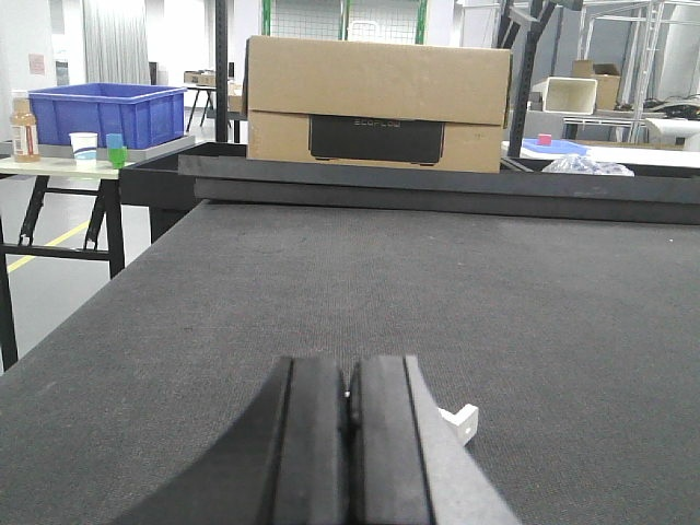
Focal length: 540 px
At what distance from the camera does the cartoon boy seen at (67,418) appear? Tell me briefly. I can't find the cartoon boy in this picture.
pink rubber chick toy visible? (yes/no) no
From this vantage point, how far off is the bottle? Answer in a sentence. The estimated depth of the bottle from the camera is 1.364 m.
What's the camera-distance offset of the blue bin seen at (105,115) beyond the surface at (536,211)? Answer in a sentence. The extra depth of the blue bin seen at (105,115) over the surface at (536,211) is 0.411 m.
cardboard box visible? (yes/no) yes
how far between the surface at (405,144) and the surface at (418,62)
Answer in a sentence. A string stretched from the surface at (405,144) to the surface at (418,62) would measure 0.144 m.
